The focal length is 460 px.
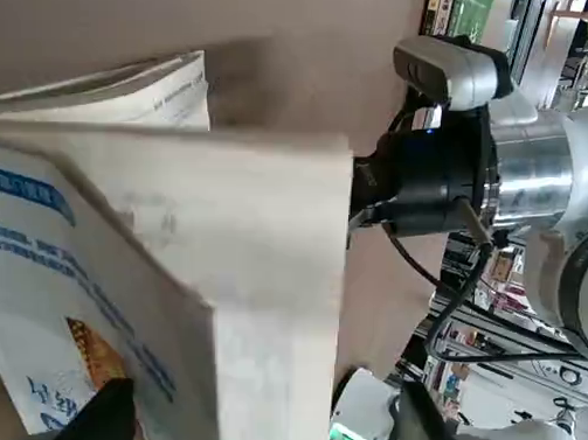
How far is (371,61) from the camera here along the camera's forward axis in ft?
1.682

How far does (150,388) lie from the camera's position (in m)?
0.132

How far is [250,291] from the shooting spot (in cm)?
11.6

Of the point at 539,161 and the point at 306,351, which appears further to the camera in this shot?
the point at 539,161

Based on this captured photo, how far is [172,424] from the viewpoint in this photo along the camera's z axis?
0.130 metres

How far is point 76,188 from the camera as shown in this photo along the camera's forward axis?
121mm

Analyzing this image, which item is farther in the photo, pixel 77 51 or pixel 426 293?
pixel 426 293

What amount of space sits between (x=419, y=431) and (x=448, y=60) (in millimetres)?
202

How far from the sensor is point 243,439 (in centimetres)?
11.9

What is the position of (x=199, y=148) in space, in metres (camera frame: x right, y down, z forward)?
(-0.025, -0.019, 0.120)

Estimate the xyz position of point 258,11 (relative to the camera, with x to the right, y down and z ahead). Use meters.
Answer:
(-0.025, -0.147, 0.325)

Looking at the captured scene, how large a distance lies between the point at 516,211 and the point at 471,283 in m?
0.053

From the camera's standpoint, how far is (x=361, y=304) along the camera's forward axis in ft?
2.495

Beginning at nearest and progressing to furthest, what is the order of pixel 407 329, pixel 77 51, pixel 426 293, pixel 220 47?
pixel 77 51 → pixel 220 47 → pixel 407 329 → pixel 426 293

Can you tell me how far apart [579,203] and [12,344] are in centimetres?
32.4

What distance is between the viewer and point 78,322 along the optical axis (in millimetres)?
156

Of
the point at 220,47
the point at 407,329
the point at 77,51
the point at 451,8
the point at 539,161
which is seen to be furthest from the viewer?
the point at 407,329

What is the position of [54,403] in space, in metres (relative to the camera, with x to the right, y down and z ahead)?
(-0.107, 0.082, 0.198)

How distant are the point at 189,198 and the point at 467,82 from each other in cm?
17.7

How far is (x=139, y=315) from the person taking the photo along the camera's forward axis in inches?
4.77

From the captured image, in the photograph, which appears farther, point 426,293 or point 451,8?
point 426,293

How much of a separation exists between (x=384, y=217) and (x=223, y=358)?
0.643 feet

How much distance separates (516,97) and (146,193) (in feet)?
0.826
